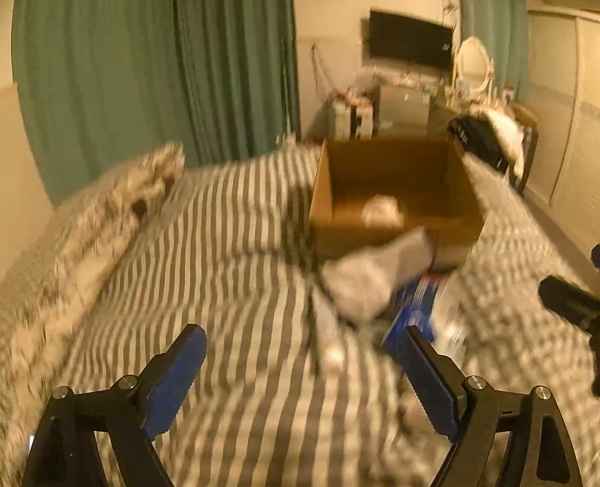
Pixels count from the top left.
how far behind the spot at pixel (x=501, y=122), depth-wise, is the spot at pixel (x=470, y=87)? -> 2.4 ft
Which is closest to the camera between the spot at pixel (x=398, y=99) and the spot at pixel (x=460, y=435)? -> the spot at pixel (x=460, y=435)
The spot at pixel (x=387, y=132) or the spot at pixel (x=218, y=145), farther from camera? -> the spot at pixel (x=218, y=145)
